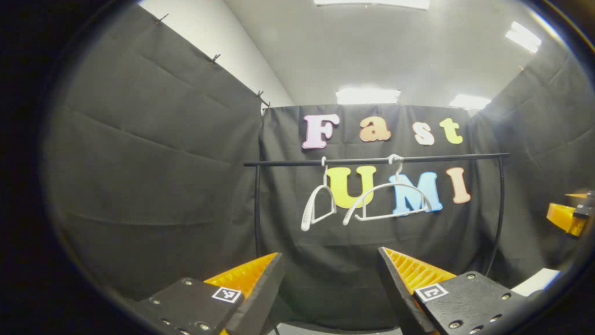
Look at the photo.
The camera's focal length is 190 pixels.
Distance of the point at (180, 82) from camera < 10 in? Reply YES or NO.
NO.
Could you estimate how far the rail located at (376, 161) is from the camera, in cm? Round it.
50 cm.
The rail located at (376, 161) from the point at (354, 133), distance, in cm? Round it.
81 cm.
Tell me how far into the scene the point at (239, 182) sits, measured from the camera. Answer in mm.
1145 mm.
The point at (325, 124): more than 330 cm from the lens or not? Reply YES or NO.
NO.
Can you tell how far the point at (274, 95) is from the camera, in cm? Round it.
228 cm.
